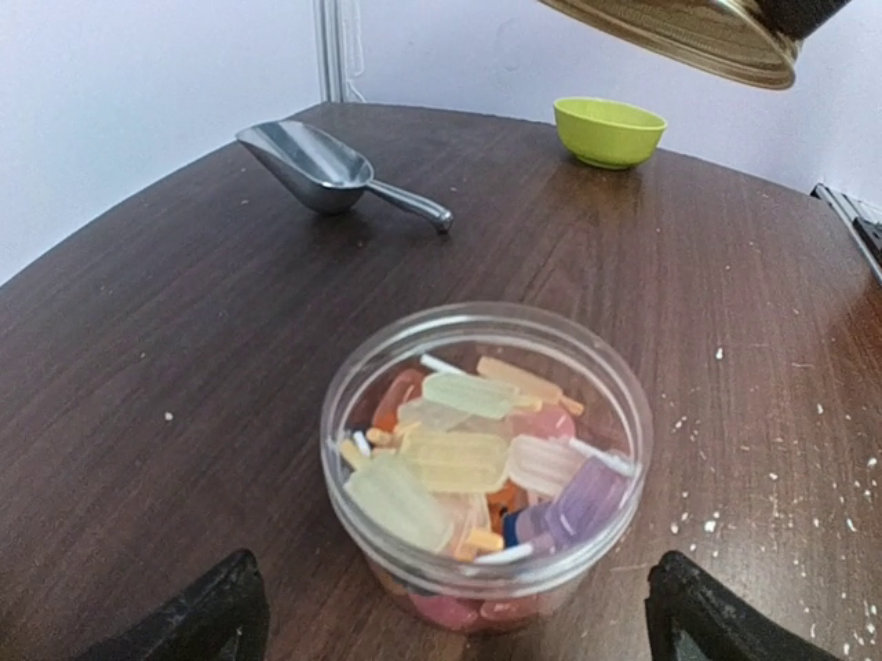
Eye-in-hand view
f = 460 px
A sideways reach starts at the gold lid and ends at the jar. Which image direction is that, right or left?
left
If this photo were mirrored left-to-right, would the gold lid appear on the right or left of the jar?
left
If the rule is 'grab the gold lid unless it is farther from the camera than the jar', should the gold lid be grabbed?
yes
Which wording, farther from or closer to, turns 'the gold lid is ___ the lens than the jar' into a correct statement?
closer to
